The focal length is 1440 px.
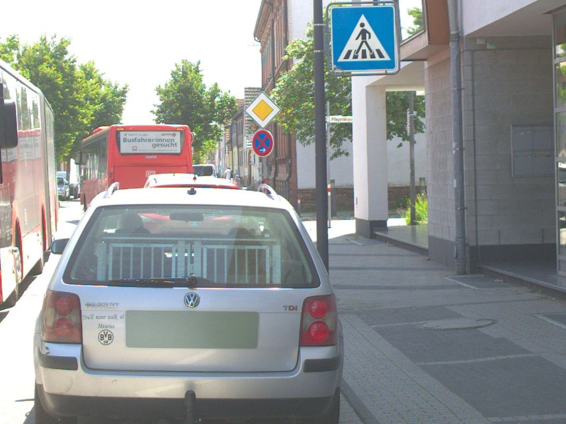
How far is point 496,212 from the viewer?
1948 cm

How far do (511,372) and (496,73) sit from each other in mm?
9097

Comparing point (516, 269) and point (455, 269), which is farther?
point (455, 269)

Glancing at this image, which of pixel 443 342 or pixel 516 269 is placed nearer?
pixel 443 342

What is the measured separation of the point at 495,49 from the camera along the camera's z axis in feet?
63.6

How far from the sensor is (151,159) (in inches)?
1644

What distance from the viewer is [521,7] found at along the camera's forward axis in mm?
16673

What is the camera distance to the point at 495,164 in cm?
1945

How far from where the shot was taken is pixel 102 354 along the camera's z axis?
7.26m

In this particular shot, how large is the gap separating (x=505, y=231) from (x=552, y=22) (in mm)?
3190

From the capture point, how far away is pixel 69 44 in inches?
3033

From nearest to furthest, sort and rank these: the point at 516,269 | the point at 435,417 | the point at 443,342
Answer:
the point at 435,417 < the point at 443,342 < the point at 516,269

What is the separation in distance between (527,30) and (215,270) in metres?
11.7

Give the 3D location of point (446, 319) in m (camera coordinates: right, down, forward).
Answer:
(1.63, 1.06, 14.44)

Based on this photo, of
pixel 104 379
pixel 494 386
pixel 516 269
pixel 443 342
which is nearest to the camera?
pixel 104 379

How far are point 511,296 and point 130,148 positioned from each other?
26.3 meters

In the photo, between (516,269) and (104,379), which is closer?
(104,379)

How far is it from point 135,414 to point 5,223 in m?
7.58

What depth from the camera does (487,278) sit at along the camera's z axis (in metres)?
18.9

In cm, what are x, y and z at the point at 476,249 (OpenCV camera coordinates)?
(260, 50, 1949)

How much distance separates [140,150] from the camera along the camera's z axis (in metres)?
41.7

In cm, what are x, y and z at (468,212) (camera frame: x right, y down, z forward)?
(260, 0, 2036)

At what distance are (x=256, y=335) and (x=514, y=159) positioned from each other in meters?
12.7
